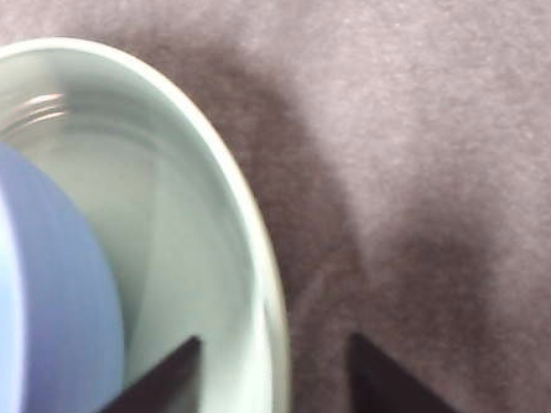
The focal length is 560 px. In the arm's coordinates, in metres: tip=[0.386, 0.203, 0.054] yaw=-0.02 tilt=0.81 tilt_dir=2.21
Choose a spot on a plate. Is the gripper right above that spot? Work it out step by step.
Plate: pixel (91, 113)
Where the gripper would land: (284, 353)
Offset right in the image ~ -0.076 m
Offset up in the image ~ 0.078 m
Image right, in the arm's axes = (cos(yaw), sin(yaw)) = (cos(-0.02), sin(-0.02)) = (1.000, -0.020)
Image up, in the arm's axes = (-sin(yaw), cos(yaw)) = (0.020, 1.000)
Move = offset right * image right + offset up * image up = -0.076 * (1.000, -0.020) + 0.078 * (0.020, 1.000) = (-0.074, 0.080) m
Goal = tip + move = (0.386, 0.203) + (-0.074, 0.080) = (0.312, 0.283) m
Length of the move = sqrt((-0.074)**2 + 0.080**2) = 0.109 m
Lined up (within 0.02 m)? 0.109 >= 0.02, so no
